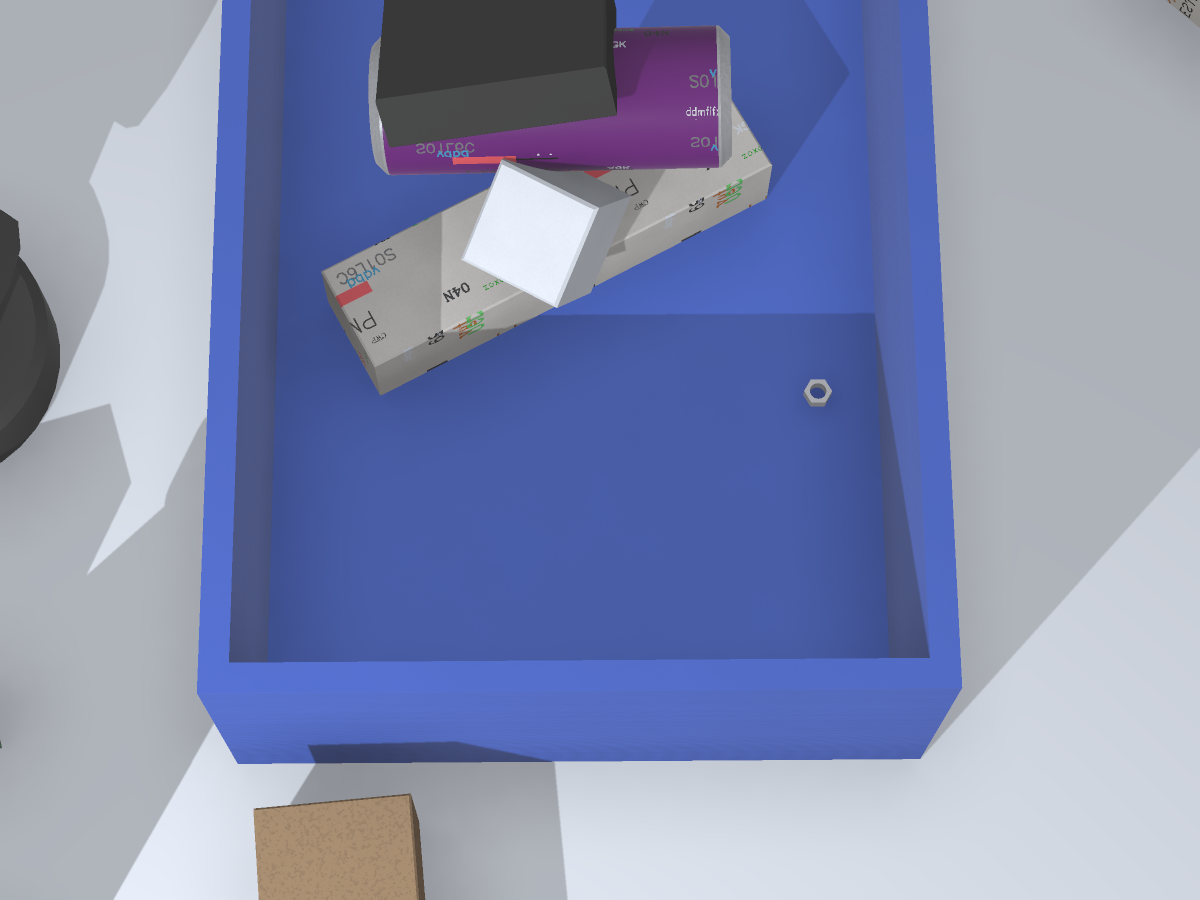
Tell me the distance between the nut at (817, 385) and the box at (493, 66). Reply in plain English.

Approximately 7.6 inches.

Tell me the distance between point (355, 52) and the block at (546, 230). Reply in plain English.

Approximately 6.4 inches.

Tell me the distance between point (1074, 243) and point (835, 264). Reply in plain English.

Approximately 3.9 inches.

Tell me the distance between point (817, 787) and point (569, 268). Reply in plain English.

Approximately 8.6 inches.

